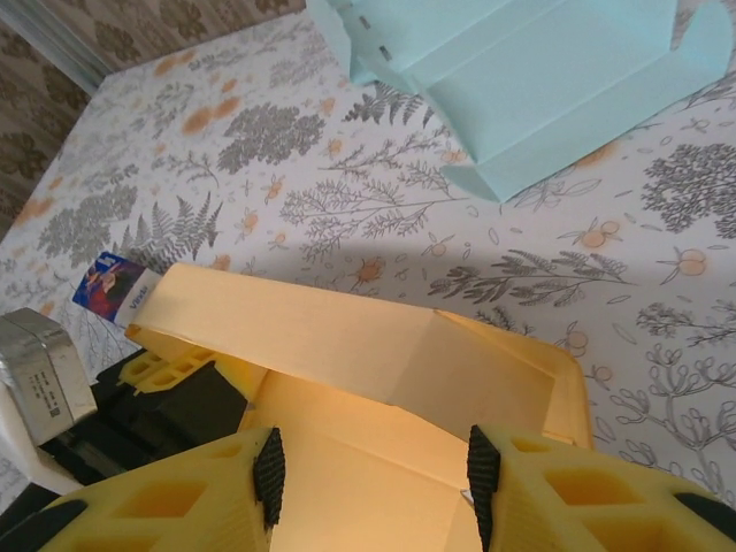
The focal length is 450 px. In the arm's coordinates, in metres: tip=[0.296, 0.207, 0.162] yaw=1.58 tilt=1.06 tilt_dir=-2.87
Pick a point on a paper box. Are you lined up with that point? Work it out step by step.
Paper box: at (359, 370)
Going straight down, the gripper lands at: (509, 507)
Error right in the picture ≈ -0.023 m
Error up in the picture ≈ 0.034 m
Picture right, in the arm's axes = (cos(yaw), sin(yaw)) = (cos(1.58), sin(1.58)) = (-0.009, 1.000)
Picture up, in the arm's axes = (-sin(yaw), cos(yaw)) = (-1.000, -0.009)
Move = error right × picture right + error up × picture up = -0.023 × (-0.009, 1.000) + 0.034 × (-1.000, -0.009) = (-0.034, -0.023) m
Goal = tip + move = (0.296, 0.207) + (-0.034, -0.023) = (0.262, 0.184) m
Distance to move = √((-0.034)² + (-0.023)²) = 0.041 m
Lined up (within 0.02 m)? 0.041 ≥ 0.02, so no
